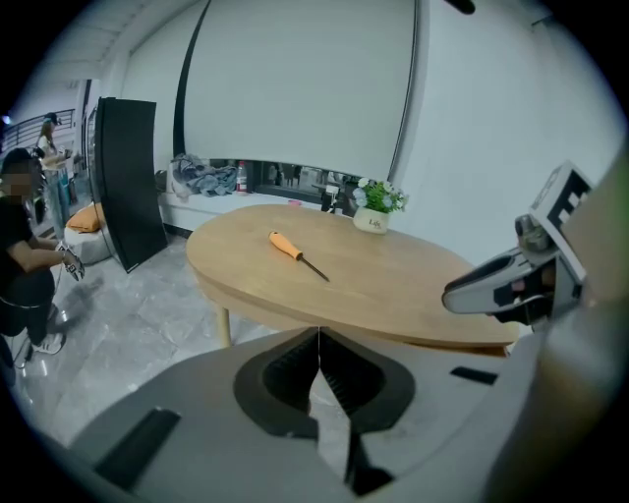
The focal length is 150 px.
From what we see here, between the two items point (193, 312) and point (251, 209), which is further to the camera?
point (193, 312)

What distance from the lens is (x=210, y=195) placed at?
0.82 meters

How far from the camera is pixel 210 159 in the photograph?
925 millimetres

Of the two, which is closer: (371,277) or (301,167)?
(371,277)

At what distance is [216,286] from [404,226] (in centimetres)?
81.2

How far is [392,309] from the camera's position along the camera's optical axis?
0.21m

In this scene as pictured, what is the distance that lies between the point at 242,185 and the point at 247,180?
0.206 ft

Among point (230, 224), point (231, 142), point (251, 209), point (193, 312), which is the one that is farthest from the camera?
point (231, 142)

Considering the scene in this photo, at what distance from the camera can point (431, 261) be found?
15.50 inches

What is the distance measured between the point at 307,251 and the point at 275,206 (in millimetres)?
331

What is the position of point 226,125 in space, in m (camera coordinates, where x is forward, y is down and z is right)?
(0.763, -0.906, -0.639)

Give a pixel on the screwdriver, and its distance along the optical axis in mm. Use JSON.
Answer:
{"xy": [295, 251], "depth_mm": 275}

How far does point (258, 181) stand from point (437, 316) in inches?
48.84

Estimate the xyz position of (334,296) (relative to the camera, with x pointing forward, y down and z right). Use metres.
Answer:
(0.218, 0.066, 0.027)

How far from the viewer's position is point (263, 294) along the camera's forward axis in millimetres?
196

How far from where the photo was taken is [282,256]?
0.28 meters

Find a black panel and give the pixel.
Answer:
[133, 178]

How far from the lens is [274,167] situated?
1.09 metres

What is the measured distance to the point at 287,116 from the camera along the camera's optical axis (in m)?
0.68
